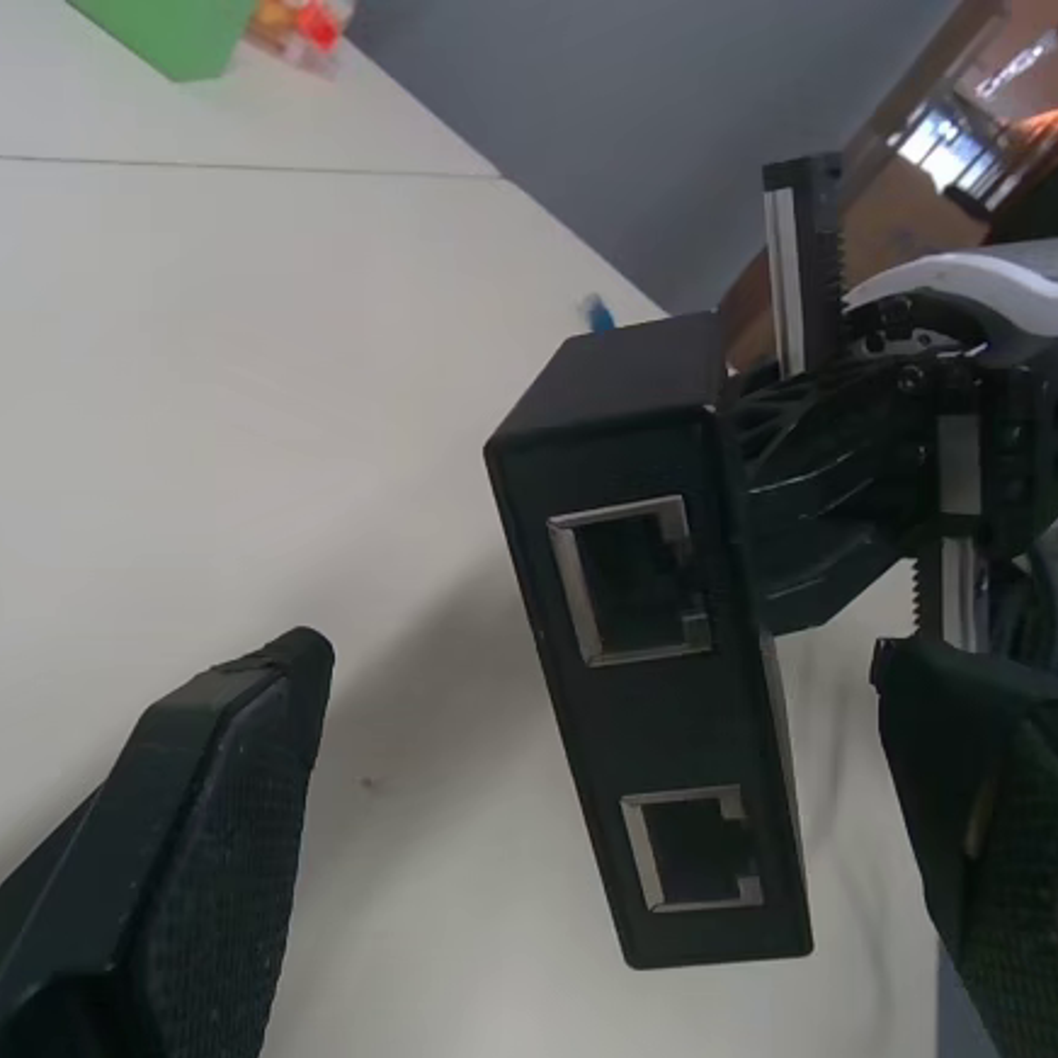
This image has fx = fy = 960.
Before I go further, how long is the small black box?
7.8 cm

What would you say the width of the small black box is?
2.3 cm

